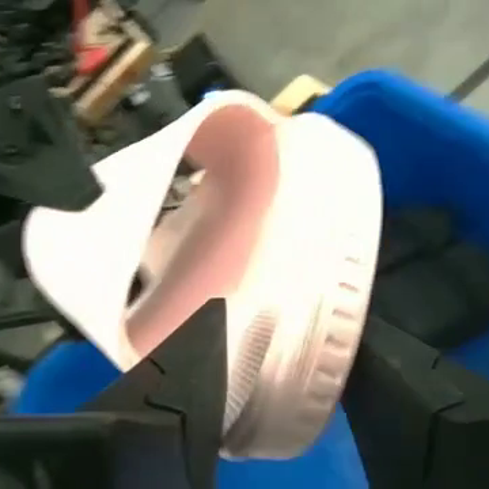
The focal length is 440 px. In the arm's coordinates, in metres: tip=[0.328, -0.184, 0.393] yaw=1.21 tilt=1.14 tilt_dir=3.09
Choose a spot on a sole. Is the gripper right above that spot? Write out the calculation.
Sole: pixel (310, 294)
Going straight down, the gripper lands at: (289, 315)
Gap right in the picture ~ 0.013 m
Gap up in the picture ~ -0.007 m (as if seen from straight overhead; perspective puts the point's pixel above the landing spot)
Picture right, in the arm's axes = (cos(yaw), sin(yaw)) = (cos(1.21), sin(1.21)) = (0.353, 0.936)
Picture up, in the arm's axes = (-sin(yaw), cos(yaw)) = (-0.936, 0.353)
Move = gap right * picture right + gap up * picture up = 0.013 * (0.353, 0.936) + (-0.007) * (-0.936, 0.353) = (0.011, 0.010) m
Goal = tip + move = (0.328, -0.184) + (0.011, 0.010) = (0.339, -0.174) m
Length of the move = sqrt(0.011**2 + 0.010**2) = 0.015 m
Lined up (within 0.02 m)? 0.015 < 0.02, so yes
